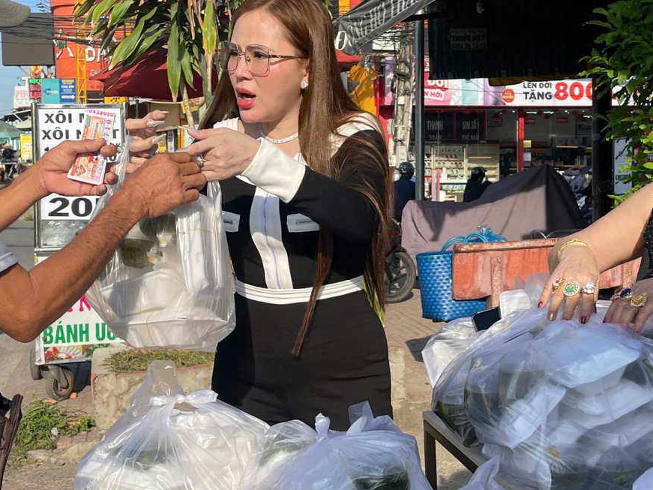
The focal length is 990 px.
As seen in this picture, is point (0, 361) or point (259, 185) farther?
point (0, 361)

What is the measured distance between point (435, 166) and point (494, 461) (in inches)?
713

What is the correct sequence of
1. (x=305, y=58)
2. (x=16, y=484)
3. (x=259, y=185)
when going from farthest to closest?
(x=16, y=484), (x=305, y=58), (x=259, y=185)

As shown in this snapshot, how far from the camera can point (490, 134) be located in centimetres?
2227

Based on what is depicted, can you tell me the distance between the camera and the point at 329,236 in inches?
91.1

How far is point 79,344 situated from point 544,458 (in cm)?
467

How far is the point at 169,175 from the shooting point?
1872 millimetres

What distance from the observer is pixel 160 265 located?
2.07 m

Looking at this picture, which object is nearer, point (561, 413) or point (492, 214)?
point (561, 413)

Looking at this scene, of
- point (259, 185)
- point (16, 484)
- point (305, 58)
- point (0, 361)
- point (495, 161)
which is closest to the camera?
point (259, 185)

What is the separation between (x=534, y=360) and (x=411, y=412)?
4003 millimetres

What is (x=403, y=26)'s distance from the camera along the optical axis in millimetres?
14460

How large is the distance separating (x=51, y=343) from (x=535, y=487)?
4636mm

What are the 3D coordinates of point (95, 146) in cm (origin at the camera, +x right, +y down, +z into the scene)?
(-50, -21, 213)

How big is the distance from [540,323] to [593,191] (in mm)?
7693

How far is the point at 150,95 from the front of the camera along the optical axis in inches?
324

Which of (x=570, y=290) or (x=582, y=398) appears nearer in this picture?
(x=582, y=398)

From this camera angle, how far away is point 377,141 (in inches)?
93.8

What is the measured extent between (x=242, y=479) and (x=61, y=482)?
3.43 metres

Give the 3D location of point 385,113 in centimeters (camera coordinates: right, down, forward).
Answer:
(129, -286, 2148)

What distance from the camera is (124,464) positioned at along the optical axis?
1839 mm

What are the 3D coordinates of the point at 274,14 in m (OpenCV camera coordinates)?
(-0.12, -0.54, 2.33)

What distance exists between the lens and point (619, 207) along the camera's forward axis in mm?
2480
